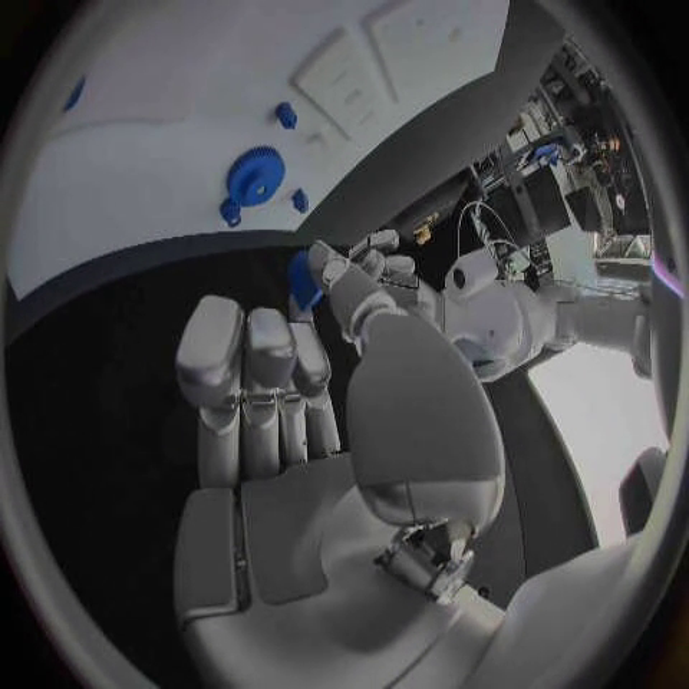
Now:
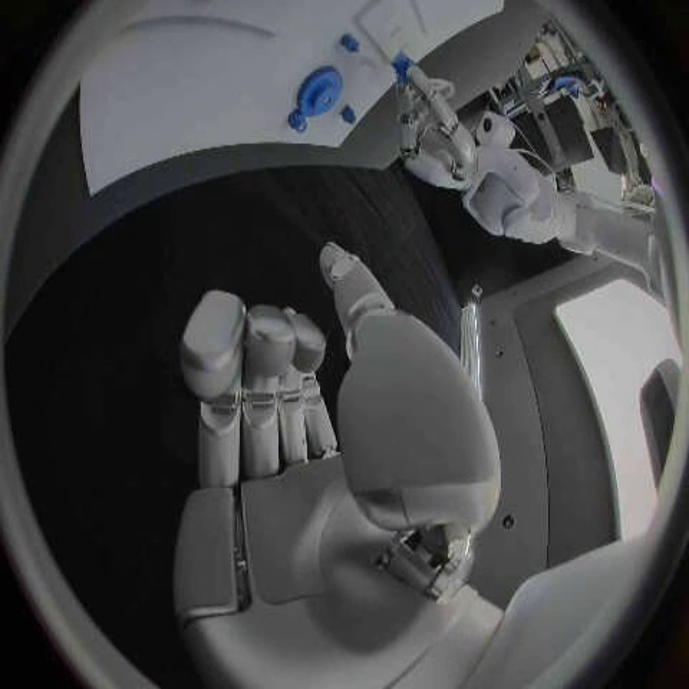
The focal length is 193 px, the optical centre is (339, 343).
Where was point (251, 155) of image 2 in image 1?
[184, 246]
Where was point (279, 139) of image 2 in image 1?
[214, 230]
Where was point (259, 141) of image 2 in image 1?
[188, 234]
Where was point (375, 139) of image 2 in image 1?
[342, 219]
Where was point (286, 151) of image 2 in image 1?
[228, 238]
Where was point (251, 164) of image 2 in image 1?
[186, 254]
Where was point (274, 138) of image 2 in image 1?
[208, 229]
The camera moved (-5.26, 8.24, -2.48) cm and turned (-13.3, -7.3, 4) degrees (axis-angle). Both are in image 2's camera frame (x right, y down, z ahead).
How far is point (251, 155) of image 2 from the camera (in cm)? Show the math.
Match in image 1: (184, 246)
Lens distortion: too large to triangulate
Depth ≈ 19.9 cm
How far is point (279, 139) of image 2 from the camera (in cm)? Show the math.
Match in image 1: (214, 230)
Lens distortion: too large to triangulate
Depth ≈ 20.2 cm
